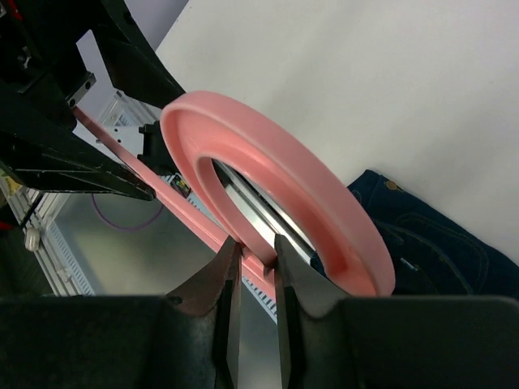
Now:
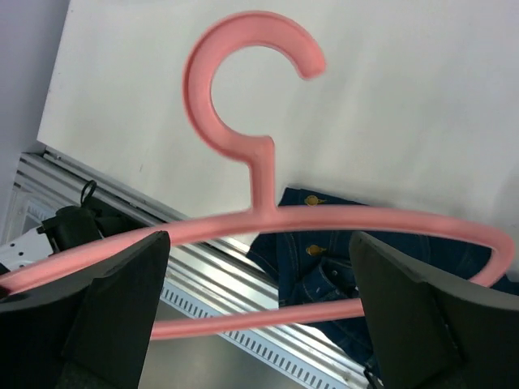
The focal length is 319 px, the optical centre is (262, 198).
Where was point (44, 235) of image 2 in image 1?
[142, 135]
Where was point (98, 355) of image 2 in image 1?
on the gripper
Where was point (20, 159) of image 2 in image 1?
hidden
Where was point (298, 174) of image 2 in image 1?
[382, 163]
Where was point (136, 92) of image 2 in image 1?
[253, 41]
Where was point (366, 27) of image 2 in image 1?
[506, 39]
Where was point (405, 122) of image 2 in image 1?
[511, 145]
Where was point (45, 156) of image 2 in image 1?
hidden
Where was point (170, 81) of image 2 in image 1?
[289, 40]
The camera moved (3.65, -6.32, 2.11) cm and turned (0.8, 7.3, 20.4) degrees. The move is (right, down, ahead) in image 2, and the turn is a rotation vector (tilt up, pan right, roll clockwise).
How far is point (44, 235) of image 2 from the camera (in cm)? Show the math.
In image 1: (142, 135)
Lens distortion: small
Corrected for the turn = (142, 135) rotated by (-0.8, -7.3, -20.4) degrees = (79, 192)
Disparity in y = 192 - 235 = -43 px
Pixels from centre = 192 - 198 = -6 px
Depth = (focal length * move down - pixels from centre * move ahead) / disparity = (319 * (-6.32) - (-6) * 2.11) / (-43) = (-2016.08 - (-12.66)) / (-43) = -2003.42 / (-43) = 46.6 cm
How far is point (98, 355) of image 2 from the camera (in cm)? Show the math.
In image 1: it moves with the camera, so can't triangulate
Depth by eye: about 8.6 cm
